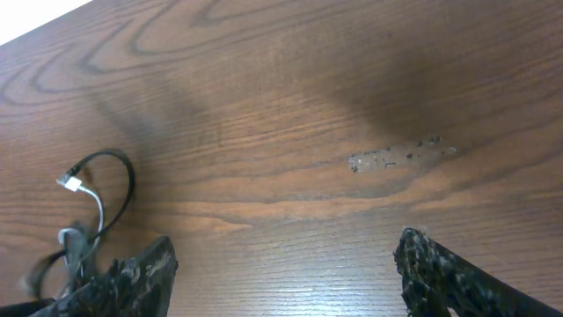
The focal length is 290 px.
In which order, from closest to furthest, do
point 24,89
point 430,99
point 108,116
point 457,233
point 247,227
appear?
point 457,233 < point 430,99 < point 247,227 < point 108,116 < point 24,89

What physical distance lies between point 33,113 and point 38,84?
4.7 cm

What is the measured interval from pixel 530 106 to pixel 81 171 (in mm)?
472

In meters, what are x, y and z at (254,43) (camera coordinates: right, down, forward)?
(-0.026, -0.121, 0.303)

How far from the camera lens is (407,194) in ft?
0.742

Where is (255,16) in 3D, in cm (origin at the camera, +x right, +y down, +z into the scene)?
(-2.5, -15.3, 30.9)

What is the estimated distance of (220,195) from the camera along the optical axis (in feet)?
0.942

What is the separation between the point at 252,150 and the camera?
0.282 metres

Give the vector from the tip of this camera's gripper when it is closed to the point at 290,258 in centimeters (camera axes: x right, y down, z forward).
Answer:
(1.1, 5.4, 15.6)

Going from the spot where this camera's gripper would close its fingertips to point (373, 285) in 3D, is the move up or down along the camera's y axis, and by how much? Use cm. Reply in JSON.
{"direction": "down", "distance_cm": 6.6}

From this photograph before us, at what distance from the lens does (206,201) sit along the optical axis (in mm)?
292

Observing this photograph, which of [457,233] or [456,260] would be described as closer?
[456,260]

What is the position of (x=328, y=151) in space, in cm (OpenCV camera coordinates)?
(4.4, -0.5, 25.5)

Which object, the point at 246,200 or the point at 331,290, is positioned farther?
the point at 246,200

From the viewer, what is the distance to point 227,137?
0.970 feet

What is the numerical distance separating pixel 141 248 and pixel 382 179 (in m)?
0.261

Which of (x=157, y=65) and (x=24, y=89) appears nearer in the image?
(x=157, y=65)

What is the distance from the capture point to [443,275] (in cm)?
6.9

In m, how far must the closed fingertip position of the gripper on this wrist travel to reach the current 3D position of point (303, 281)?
0.166

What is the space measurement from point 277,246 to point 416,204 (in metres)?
0.122

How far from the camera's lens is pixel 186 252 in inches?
11.41

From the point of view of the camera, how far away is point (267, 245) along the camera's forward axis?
0.260 metres

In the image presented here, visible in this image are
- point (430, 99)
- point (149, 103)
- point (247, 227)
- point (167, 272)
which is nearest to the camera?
point (167, 272)

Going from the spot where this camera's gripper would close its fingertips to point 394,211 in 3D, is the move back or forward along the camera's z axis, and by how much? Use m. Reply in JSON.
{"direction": "forward", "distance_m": 0.133}

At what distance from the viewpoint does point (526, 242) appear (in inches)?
7.66

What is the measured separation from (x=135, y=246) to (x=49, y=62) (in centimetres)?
33.4

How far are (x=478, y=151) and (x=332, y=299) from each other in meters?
0.162
